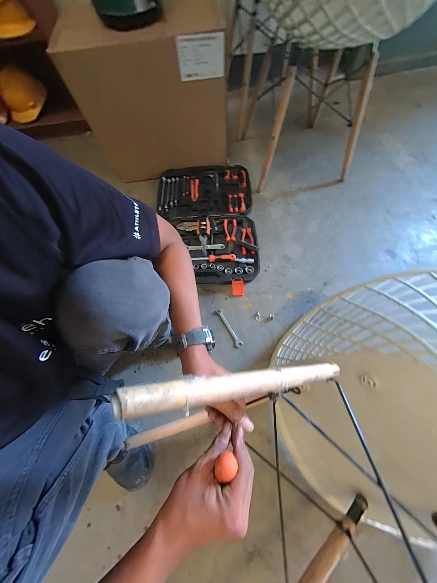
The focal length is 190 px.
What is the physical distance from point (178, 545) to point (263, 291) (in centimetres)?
65.0

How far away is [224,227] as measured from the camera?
0.825 m

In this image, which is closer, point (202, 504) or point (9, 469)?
point (202, 504)

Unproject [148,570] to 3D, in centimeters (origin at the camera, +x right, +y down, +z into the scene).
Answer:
(-7.1, 28.0, 19.5)

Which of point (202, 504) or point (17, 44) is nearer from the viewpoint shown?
point (202, 504)

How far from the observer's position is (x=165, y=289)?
29.3 cm

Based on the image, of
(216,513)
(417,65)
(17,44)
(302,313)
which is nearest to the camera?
(216,513)

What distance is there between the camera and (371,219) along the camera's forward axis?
2.729 ft

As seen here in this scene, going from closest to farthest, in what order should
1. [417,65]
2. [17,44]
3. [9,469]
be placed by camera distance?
[9,469] → [17,44] → [417,65]

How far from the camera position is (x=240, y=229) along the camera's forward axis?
81.1 centimetres

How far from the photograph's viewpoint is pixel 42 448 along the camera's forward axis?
0.942 ft

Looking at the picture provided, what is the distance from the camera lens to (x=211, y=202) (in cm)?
90.2

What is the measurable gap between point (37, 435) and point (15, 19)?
5.019 feet

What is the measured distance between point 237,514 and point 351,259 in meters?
0.863

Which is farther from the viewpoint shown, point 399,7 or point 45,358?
point 399,7

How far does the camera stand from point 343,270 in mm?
772

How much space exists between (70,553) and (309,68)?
1.814 m

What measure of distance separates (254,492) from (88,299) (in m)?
0.680

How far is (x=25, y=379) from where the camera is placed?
0.233 metres

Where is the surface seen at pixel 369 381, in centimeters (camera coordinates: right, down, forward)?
(28.9, 17.2, 37.0)

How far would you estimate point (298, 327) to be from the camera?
0.651 metres

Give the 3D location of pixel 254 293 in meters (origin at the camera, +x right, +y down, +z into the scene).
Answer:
(0.142, 0.008, 0.754)

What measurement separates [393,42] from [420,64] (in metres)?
0.333
